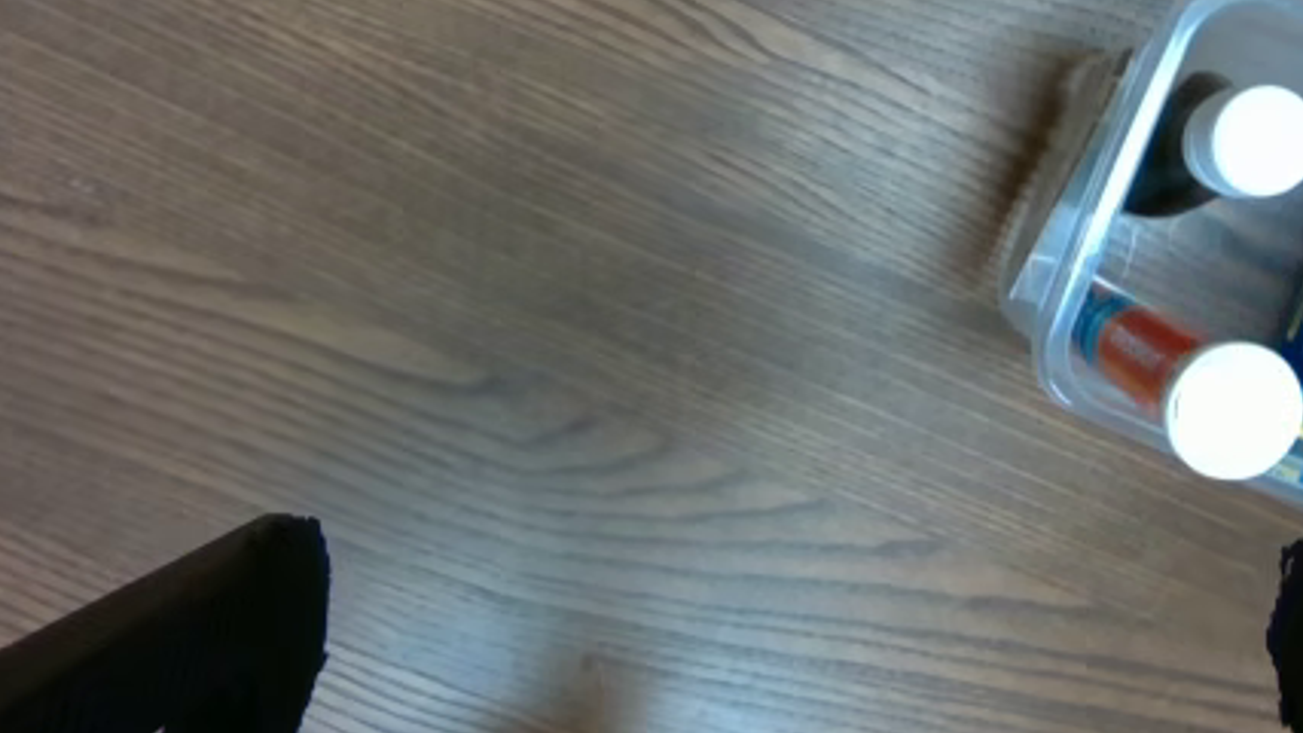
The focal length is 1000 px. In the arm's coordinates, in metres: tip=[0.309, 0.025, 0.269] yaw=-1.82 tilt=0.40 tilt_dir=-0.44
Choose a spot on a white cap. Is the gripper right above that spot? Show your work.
White cap: at (1237, 389)
Going straight down, the gripper lands at: (736, 263)
Gap right in the picture ≈ 0.120 m
Gap up in the picture ≈ -0.016 m
Picture right, in the arm's axes = (cos(yaw), sin(yaw)) = (cos(-1.82), sin(-1.82)) = (-0.247, -0.969)
Picture up, in the arm's axes = (-sin(yaw), cos(yaw)) = (0.969, -0.247)
Move = gap right × picture right + gap up × picture up = 0.120 × (-0.247, -0.969) + (-0.016) × (0.969, -0.247) = (-0.045, -0.112) m
New position = tip + move = (0.309, 0.025) + (-0.045, -0.112) = (0.264, -0.087) m
Distance to move = √((-0.045)² + (-0.112)²) = 0.121 m
Lined up (within 0.02 m)? 0.121 ≥ 0.02, so no
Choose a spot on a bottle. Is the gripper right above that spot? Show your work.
Bottle: at (1237, 138)
Going straight down, the gripper lands at: (736, 263)
Gap right in the picture ≈ 0.130 m
Gap up in the picture ≈ 0.045 m
Picture right, in the arm's axes = (cos(yaw), sin(yaw)) = (cos(-1.82), sin(-1.82)) = (-0.247, -0.969)
Picture up, in the arm's axes = (-sin(yaw), cos(yaw)) = (0.969, -0.247)
Move = gap right × picture right + gap up × picture up = 0.130 × (-0.247, -0.969) + 0.045 × (0.969, -0.247) = (0.011, -0.137) m
New position = tip + move = (0.309, 0.025) + (0.011, -0.137) = (0.320, -0.112) m
Distance to move = √(0.011² + (-0.137)²) = 0.137 m
Lined up (within 0.02 m)? 0.137 ≥ 0.02, so no
